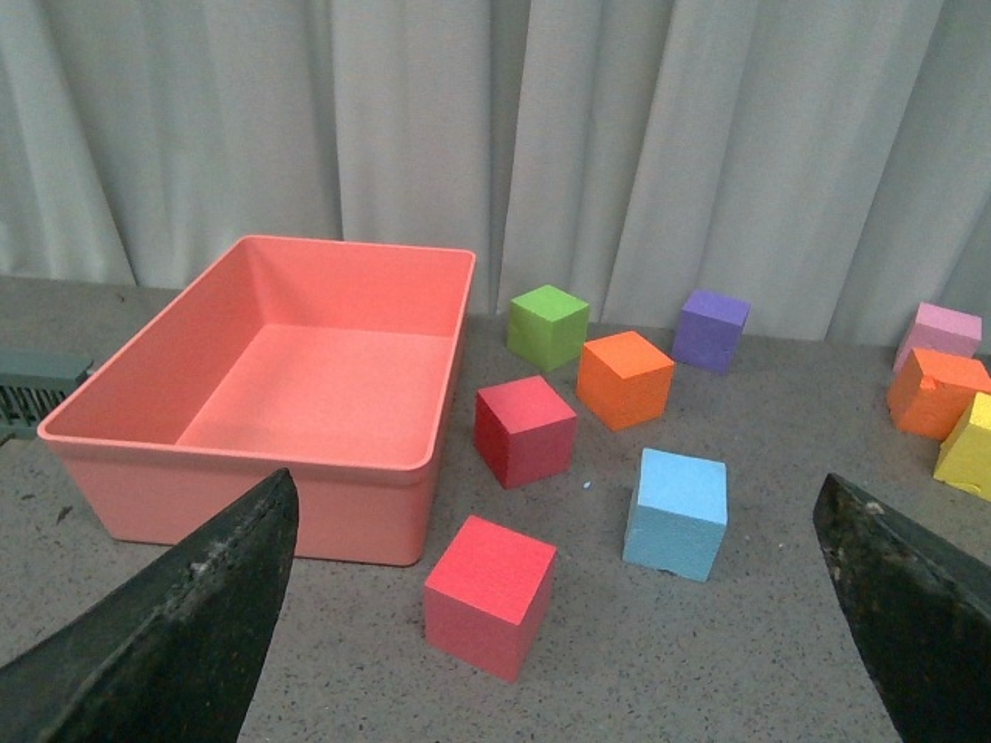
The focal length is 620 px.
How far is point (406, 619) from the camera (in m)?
0.388
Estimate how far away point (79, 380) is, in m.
0.560
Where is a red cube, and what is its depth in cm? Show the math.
Position in the image: (486, 588)
Edges: (460, 657), (513, 532)
Span in the image = √((513 − 460)² + (657 − 532)²) = 136 px
True span ≈ 7.9 cm
Depth = focal length × true span / span in the image = 620 × 7.9 / 136 = 36.0 cm
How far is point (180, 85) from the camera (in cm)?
63.9
